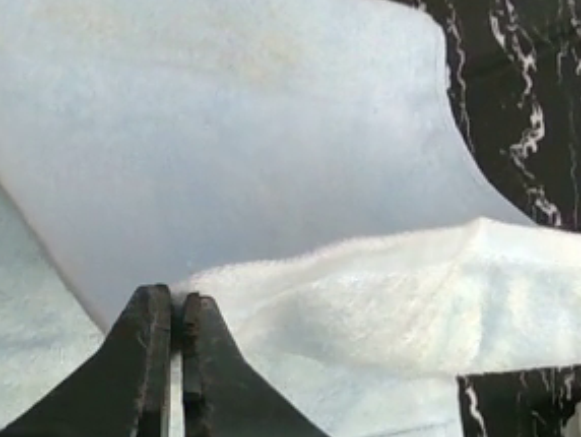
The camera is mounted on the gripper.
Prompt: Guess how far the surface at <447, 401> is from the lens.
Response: 47.5cm.

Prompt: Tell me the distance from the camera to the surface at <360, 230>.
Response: 45.0cm.

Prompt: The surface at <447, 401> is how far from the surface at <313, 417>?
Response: 10.8cm.

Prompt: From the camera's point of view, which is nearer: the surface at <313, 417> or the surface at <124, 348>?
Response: The surface at <124, 348>.

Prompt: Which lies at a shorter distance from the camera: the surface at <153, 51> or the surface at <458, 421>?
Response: The surface at <153, 51>.

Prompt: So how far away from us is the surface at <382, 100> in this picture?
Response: 49.7cm.

